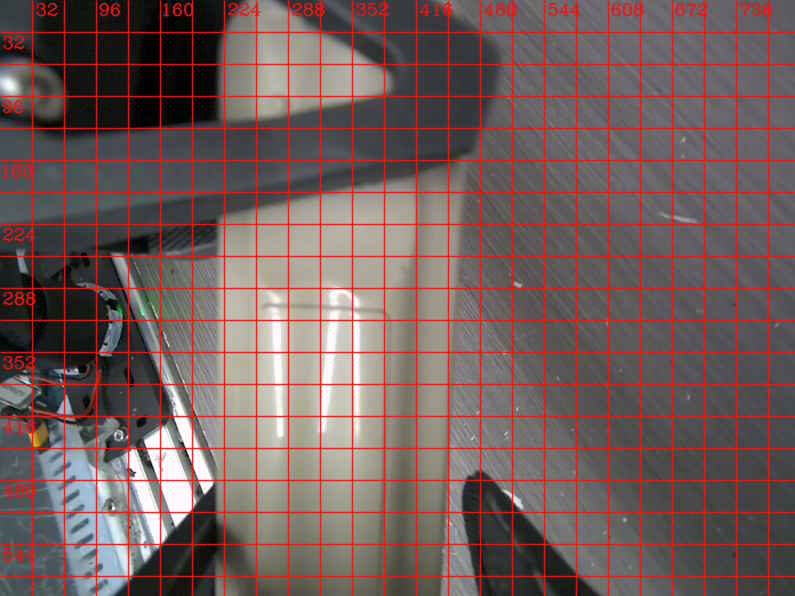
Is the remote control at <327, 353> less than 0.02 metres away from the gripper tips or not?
No
